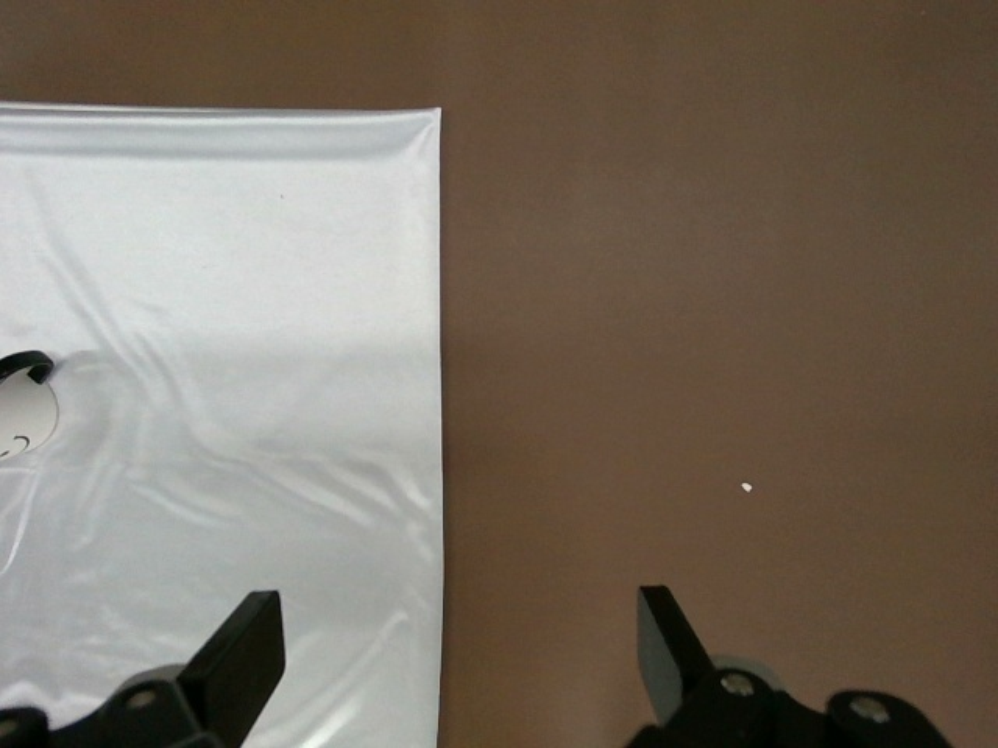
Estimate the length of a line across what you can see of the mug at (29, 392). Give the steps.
Physical size ≈ 9.5 cm
Edges: (29, 351), (29, 451)
Size in the image = 451 - 351 = 100 px
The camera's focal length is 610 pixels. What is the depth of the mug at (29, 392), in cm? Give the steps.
Distance from the camera = focal length * physical size / size in the image = 610 * 9.5 / 100 = 58.0 cm
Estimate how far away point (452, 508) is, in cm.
60.8
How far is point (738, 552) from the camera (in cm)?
61.1
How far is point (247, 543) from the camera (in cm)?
61.3
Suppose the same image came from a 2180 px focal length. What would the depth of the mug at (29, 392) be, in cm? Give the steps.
Distance from the camera = focal length * physical size / size in the image = 2180 * 9.5 / 100 = 207.1 cm
